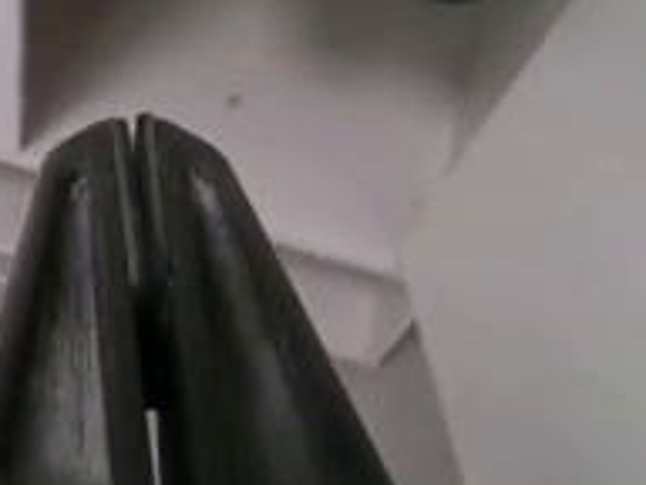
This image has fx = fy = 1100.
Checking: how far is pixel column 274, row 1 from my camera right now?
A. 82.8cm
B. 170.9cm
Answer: A.
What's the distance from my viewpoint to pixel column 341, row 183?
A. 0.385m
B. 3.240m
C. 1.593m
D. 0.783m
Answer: D.
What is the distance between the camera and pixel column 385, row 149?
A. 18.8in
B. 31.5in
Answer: B.
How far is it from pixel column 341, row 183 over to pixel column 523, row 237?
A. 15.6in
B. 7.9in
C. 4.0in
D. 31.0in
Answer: B.
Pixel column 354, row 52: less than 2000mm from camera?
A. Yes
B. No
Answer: A.
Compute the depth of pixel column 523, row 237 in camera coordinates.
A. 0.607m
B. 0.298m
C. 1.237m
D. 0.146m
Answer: A.
